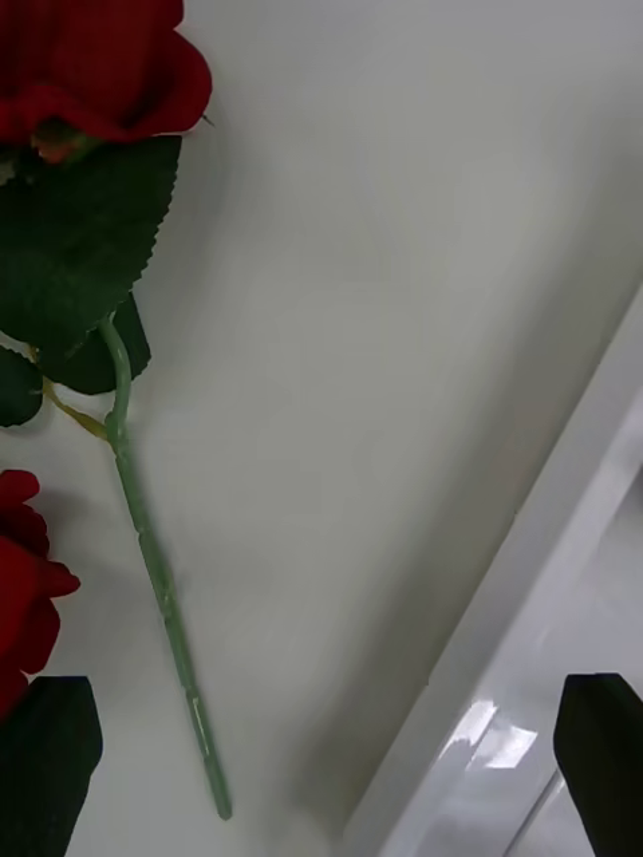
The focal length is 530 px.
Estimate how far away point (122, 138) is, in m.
0.13
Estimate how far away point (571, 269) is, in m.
0.17
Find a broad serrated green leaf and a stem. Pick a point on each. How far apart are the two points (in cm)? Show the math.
Broad serrated green leaf: at (63, 251), depth ≈ 13.8 cm
Stem: at (160, 572), depth ≈ 19.1 cm
Difference across the image ≈ 10.0 cm
Depth difference = 19.1 - 13.8 = 5.3 cm
Distance = √(difference across the image² + depth difference²) = √(10.0² + 5.3²) = 11.3 cm
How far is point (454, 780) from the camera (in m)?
0.17
